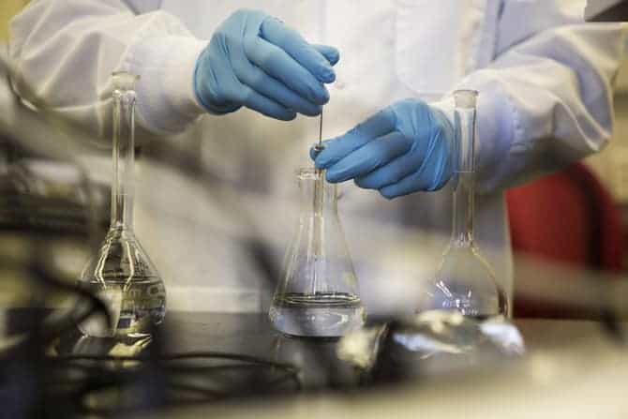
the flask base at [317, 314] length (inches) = 3.2
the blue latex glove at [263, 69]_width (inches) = 3.8
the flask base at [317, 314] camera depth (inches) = 36.8
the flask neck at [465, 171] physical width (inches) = 0.7
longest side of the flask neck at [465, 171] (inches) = 5.1
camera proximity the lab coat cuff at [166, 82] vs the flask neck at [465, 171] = flask neck
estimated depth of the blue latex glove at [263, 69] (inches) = 43.6
